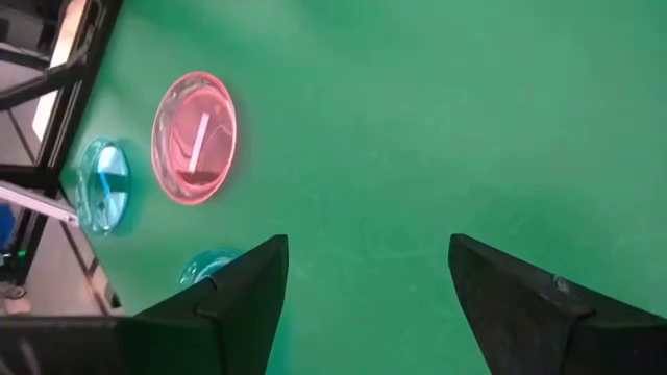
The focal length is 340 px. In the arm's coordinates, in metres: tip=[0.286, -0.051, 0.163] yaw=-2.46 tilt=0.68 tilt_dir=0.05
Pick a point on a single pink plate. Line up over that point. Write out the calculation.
Single pink plate: at (195, 135)
Where the gripper would land: (473, 219)
Error right in the image ≈ -0.322 m
Error up in the image ≈ 0.092 m
Image right, in the arm's axes = (cos(yaw), sin(yaw)) = (cos(-2.46), sin(-2.46)) = (-0.777, -0.630)
Image up, in the arm's axes = (-sin(yaw), cos(yaw)) = (0.630, -0.777)
Move = error right × image right + error up × image up = -0.322 × (-0.777, -0.630) + 0.092 × (0.630, -0.777) = (0.308, 0.131) m
New position = tip + move = (0.286, -0.051) + (0.308, 0.131) = (0.594, 0.080) m
Length of the move = √(0.308² + 0.131²) = 0.335 m
Lined up already (within 0.02 m)? 0.335 ≥ 0.02, so no
